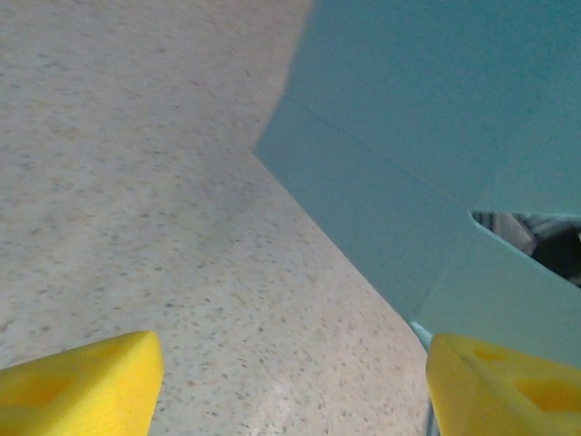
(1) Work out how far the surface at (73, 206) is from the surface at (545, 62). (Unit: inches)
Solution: 10.3
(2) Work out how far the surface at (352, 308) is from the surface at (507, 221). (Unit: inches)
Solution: 20.5
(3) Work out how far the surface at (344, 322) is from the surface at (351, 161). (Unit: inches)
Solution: 8.7
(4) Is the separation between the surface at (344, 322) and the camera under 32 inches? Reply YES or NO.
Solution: YES
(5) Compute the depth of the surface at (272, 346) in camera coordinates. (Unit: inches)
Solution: 11.9
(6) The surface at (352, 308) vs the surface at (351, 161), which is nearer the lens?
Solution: surface at (351, 161)
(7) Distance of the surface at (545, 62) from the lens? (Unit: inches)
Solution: 4.7
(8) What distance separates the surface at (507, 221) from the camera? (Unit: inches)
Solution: 29.5
